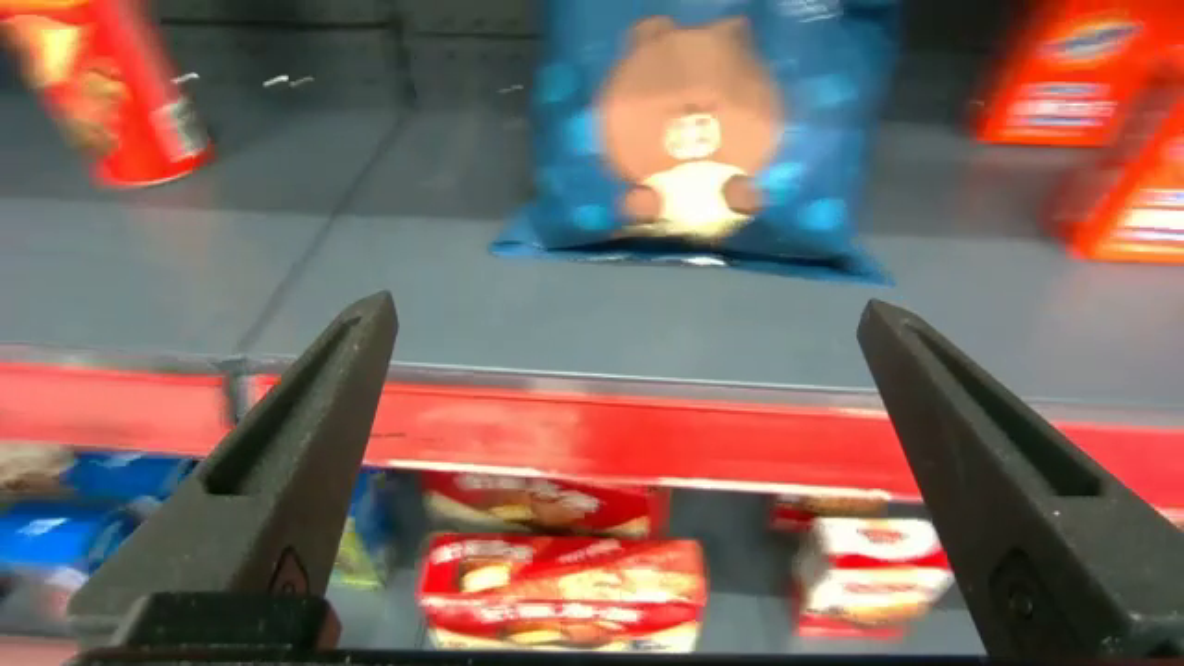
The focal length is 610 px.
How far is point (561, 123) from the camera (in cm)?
29.0
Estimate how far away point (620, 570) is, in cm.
51.5
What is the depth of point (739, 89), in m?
0.28
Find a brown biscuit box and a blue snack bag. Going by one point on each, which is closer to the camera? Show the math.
Brown biscuit box: pixel (520, 591), depth ≈ 50.4 cm
Blue snack bag: pixel (705, 104), depth ≈ 27.9 cm
Comparison: 27.9 < 50.4
Closer: blue snack bag
